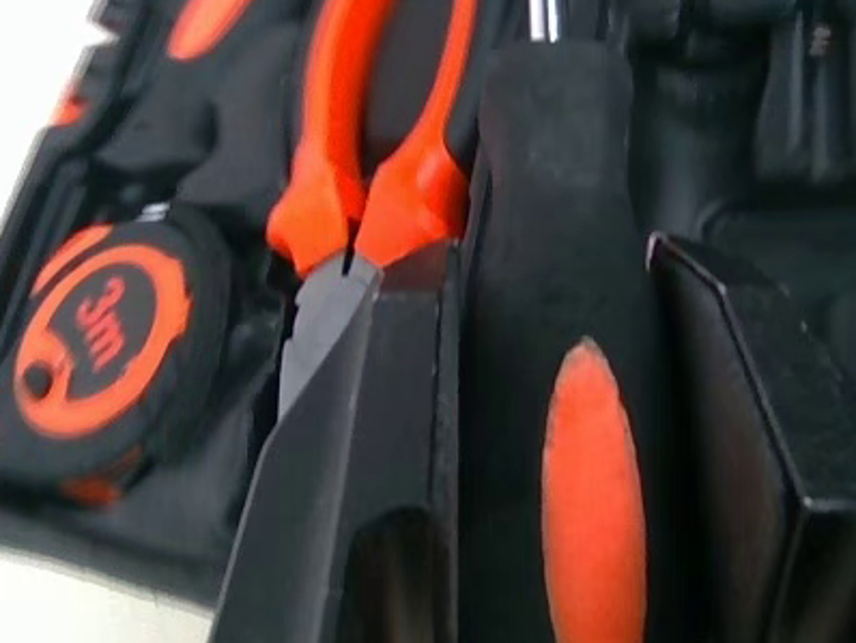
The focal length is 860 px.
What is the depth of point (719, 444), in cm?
6.9
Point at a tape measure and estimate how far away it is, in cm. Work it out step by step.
Position in the image: (102, 392)
Edge pixels: (61, 493), (172, 207)
Span in the image = sqrt((172 - 61)**2 + (493 - 207)**2) = 307 px
True span ~ 6.0 cm
Depth = focal length * true span / span in the image = 860 * 6.0 / 307 = 16.8 cm
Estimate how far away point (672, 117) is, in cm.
14.8
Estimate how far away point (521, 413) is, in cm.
7.5
